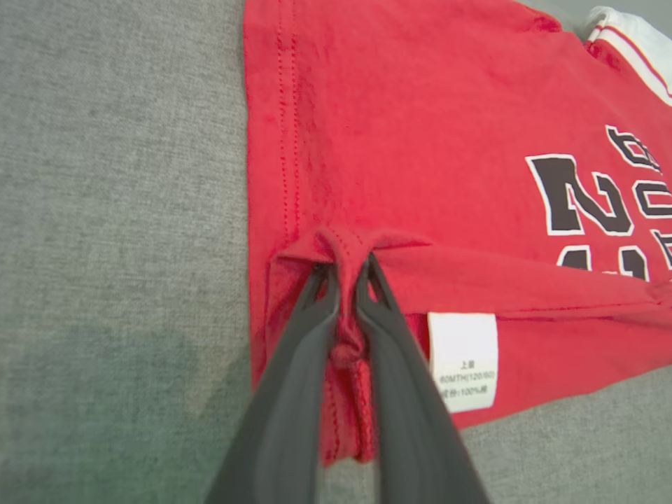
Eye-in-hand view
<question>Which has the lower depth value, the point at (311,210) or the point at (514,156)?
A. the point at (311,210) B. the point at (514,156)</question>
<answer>A. the point at (311,210)</answer>
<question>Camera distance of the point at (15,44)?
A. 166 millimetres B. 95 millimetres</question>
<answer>B. 95 millimetres</answer>
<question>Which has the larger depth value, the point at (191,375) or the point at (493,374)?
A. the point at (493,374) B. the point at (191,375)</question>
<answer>A. the point at (493,374)</answer>
